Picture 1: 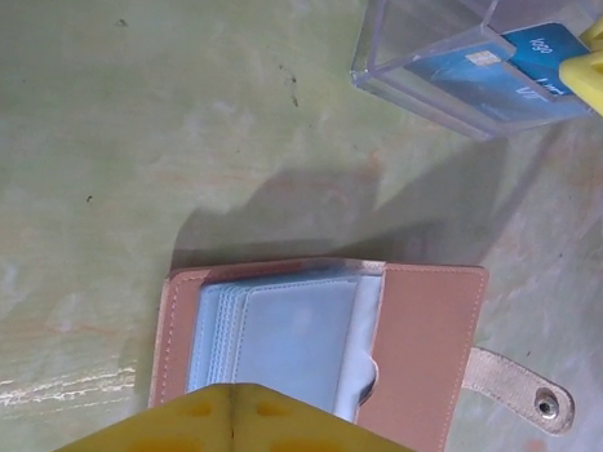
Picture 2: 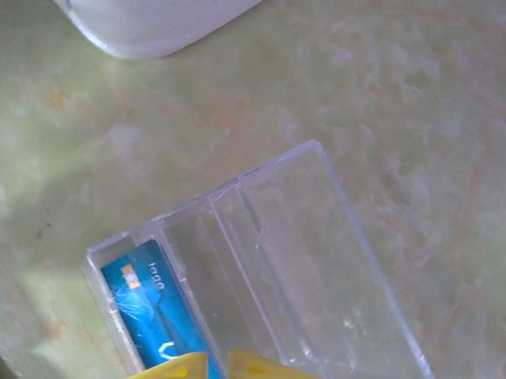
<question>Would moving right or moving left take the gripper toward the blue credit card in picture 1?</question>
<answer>right</answer>
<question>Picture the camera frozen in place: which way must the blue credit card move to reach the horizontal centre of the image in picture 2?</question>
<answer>right</answer>
